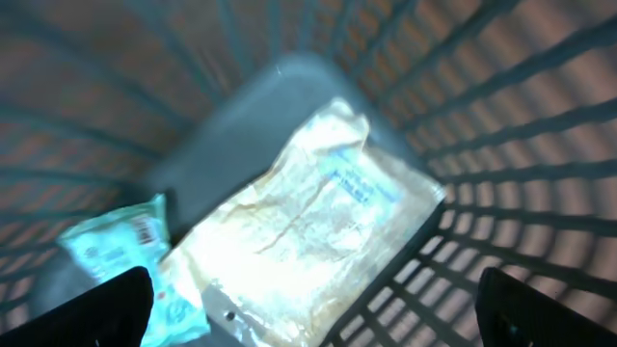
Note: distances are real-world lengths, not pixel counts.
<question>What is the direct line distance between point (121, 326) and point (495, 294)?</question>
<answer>approx. 9.7 cm</answer>
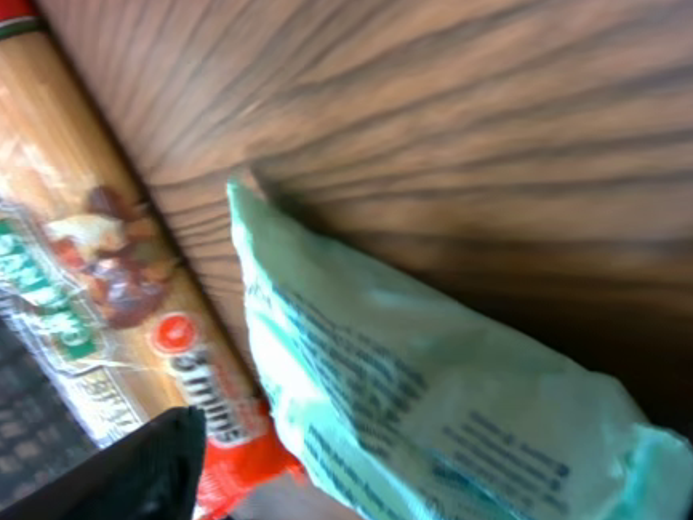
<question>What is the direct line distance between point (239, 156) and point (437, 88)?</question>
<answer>approx. 7.7 cm</answer>
